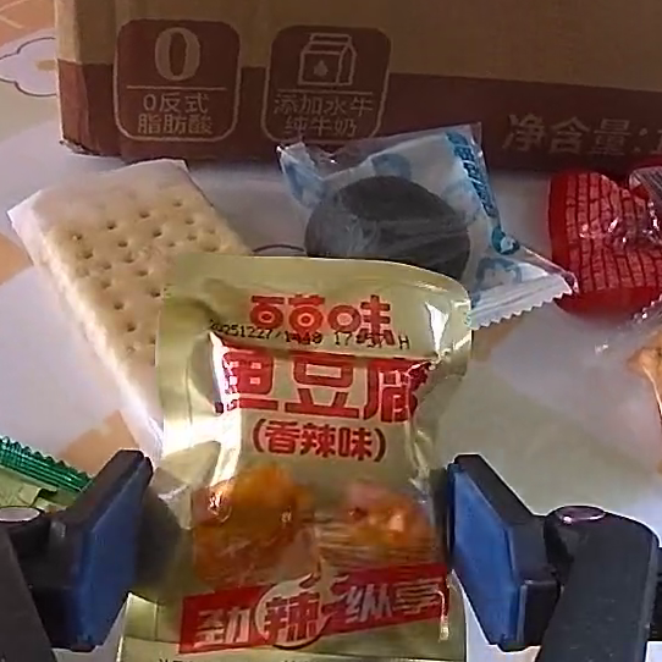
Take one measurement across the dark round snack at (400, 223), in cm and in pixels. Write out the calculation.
Physical span ≈ 4.3 cm
Edges: (314, 210), (468, 234)
Span in the image = √((468 - 314)² + (234 - 210)²) = 156 px
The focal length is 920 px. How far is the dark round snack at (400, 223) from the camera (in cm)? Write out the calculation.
Depth = focal length · physical span / span in the image = 920 · 4.3 / 156 = 25.4 cm
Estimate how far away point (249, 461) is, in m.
0.141
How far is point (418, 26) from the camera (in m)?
0.261
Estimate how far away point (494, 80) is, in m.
0.276
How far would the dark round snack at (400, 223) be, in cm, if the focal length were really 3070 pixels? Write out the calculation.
Depth = focal length · physical span / span in the image = 3070 · 4.3 / 156 = 84.6 cm
